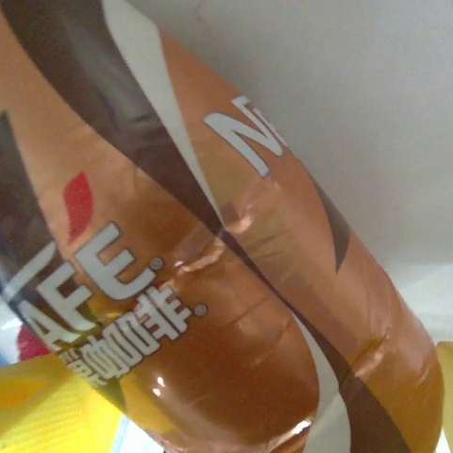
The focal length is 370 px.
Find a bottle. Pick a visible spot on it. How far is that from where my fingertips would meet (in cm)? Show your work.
Where the fingertips would meet: at (281, 359), depth ≈ 9.4 cm
Bottle: at (175, 254), depth ≈ 5.7 cm
Ahead = object depth − fingertip depth = 5.7 − 9.4 = -3.7 cm
Right of the fingertips ≈ -1.7 cm
Down from the fingertips ≈ -2.9 cm
Straight-line distance = √(ahead² + right² + down²) = √((-3.7)² + (-1.7)² + (-2.9)²) = 5.0 cm
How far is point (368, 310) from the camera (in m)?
0.069
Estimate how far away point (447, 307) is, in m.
0.119
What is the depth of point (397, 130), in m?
0.090
